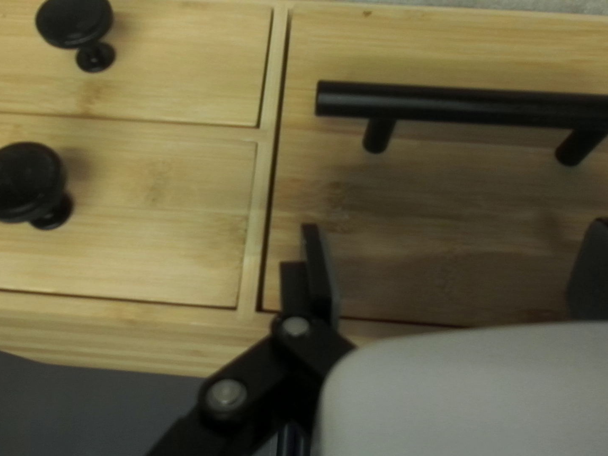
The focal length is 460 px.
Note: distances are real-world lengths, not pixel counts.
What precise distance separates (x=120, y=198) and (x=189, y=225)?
0.101ft

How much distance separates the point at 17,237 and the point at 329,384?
0.15 meters

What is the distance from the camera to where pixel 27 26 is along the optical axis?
0.21m

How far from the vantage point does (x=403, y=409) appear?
0.232 ft

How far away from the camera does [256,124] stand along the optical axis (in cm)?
19.1

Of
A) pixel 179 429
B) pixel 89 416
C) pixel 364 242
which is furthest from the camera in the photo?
pixel 89 416

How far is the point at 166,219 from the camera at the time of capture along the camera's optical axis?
17.3 centimetres

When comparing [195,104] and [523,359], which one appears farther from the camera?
[195,104]

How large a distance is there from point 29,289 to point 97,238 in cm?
3.0

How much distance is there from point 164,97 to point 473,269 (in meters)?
0.14

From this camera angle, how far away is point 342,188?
17.8 cm

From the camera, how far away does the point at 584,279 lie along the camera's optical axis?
151mm

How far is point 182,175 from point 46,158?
4.9 cm

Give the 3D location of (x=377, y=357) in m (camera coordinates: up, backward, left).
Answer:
(-0.022, -0.079, -0.013)

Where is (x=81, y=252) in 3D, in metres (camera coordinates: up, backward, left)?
(-0.009, -0.167, 0.083)

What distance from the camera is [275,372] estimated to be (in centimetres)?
10.0

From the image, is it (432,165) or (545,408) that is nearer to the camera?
(545,408)

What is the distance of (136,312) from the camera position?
0.523 feet

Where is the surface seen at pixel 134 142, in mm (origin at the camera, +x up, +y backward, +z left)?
(36, -187, 70)

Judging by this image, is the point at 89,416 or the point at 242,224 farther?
the point at 89,416

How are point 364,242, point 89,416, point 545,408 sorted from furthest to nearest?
point 89,416
point 364,242
point 545,408

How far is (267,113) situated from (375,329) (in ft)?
0.33

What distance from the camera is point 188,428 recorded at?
0.297 feet
